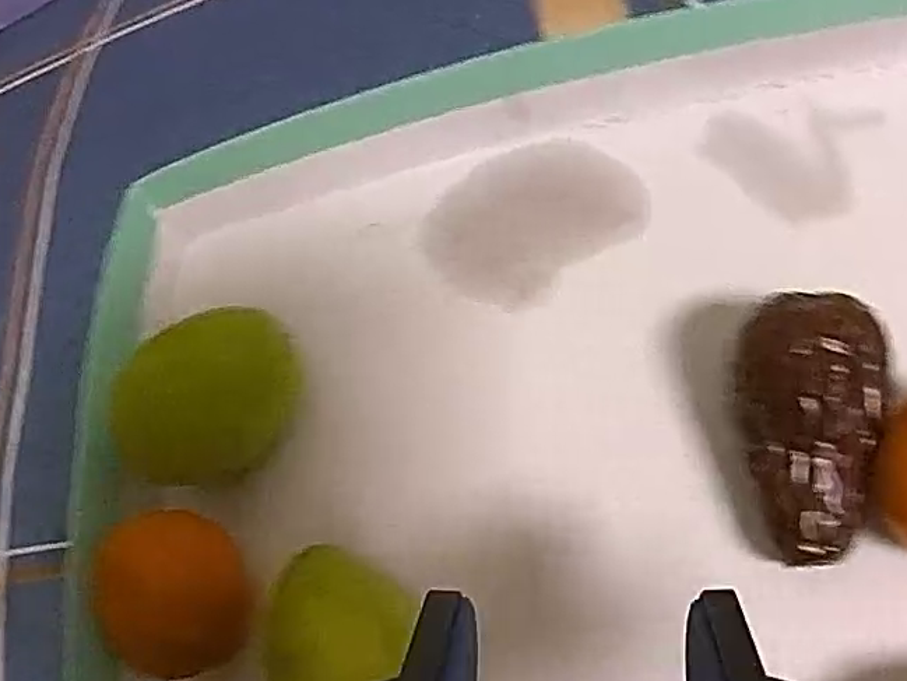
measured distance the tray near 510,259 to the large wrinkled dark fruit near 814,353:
8.9 cm
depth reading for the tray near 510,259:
21.7 cm
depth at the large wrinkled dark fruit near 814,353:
16.0 cm
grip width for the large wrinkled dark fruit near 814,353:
2.8 cm
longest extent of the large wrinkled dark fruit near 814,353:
5.3 cm
